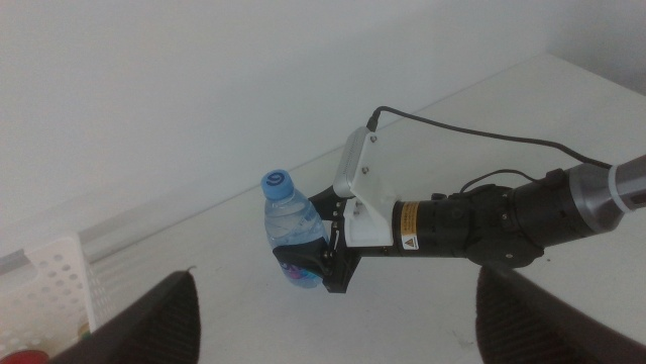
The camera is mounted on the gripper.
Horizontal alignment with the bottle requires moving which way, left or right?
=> left
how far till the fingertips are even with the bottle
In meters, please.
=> 0.322 m
